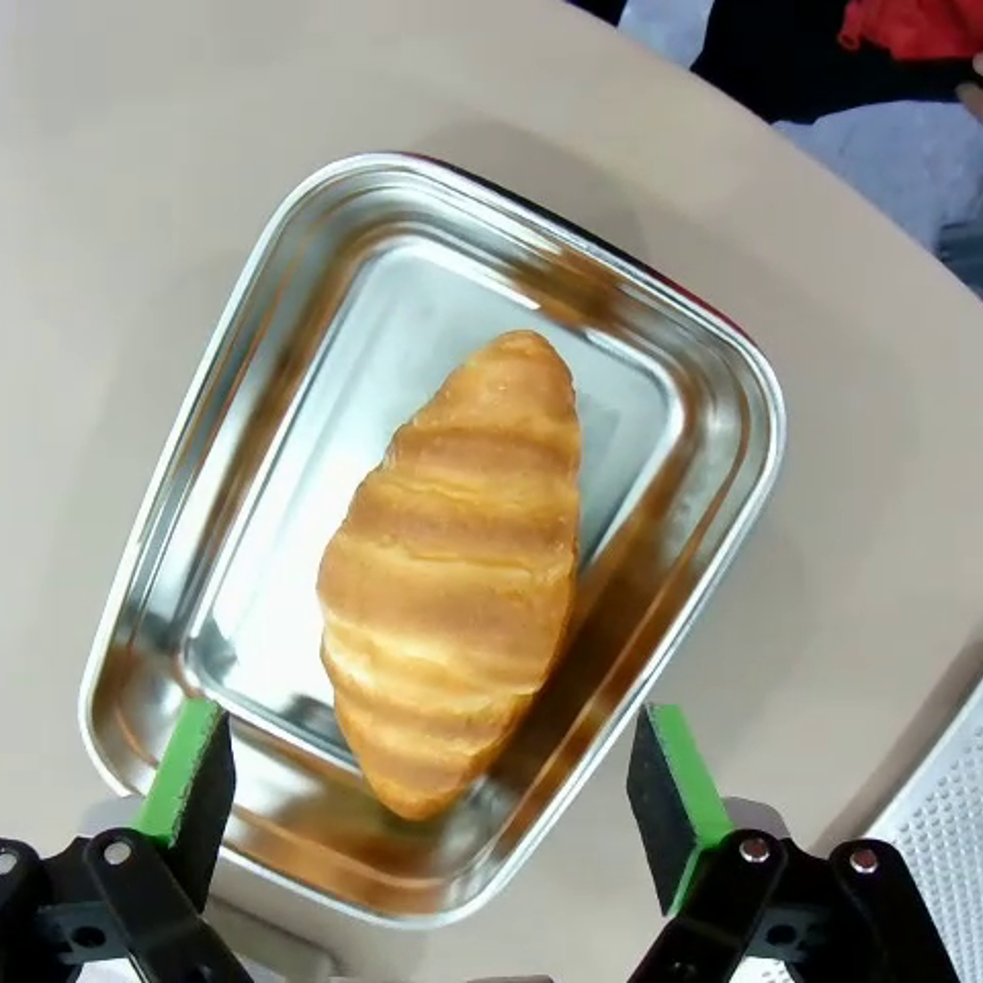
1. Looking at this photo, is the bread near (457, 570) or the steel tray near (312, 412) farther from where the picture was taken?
the steel tray
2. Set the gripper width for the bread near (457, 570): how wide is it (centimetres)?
6.6 centimetres
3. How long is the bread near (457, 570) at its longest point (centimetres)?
12.1 centimetres
